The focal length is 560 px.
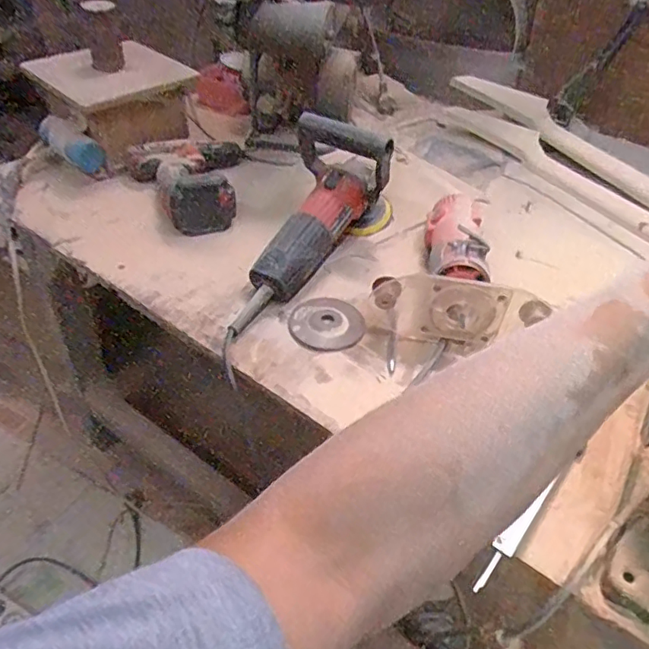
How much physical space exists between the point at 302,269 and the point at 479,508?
1.515 ft

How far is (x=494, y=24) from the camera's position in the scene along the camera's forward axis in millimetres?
1064

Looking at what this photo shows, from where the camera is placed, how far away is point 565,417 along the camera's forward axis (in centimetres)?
25.4

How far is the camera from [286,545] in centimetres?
22.0

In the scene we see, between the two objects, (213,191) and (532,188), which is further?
(532,188)

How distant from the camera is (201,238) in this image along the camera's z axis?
29.71 inches

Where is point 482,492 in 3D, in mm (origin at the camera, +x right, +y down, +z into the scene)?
(68, 72, 240)

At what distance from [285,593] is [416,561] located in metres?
0.057

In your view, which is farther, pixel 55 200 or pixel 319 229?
pixel 55 200

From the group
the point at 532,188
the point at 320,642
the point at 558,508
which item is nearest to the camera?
the point at 320,642

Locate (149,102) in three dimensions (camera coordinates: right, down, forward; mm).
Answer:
(-266, -338, 846)

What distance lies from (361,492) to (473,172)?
2.679 feet

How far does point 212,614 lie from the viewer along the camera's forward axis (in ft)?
0.643

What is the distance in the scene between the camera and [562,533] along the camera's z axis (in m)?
0.481

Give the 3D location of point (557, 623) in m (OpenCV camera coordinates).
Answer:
(0.333, 0.428, 0.796)

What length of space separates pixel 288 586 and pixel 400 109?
3.402 ft

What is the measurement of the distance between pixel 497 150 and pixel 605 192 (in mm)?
190

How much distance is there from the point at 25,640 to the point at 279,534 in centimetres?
9.3

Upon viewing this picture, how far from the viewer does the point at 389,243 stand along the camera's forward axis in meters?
0.776

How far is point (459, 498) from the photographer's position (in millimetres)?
236

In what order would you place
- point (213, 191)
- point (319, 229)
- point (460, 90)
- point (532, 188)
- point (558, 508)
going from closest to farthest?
point (558, 508) → point (319, 229) → point (213, 191) → point (532, 188) → point (460, 90)

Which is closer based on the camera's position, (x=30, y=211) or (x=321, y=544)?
(x=321, y=544)

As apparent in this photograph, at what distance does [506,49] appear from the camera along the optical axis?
1.077m
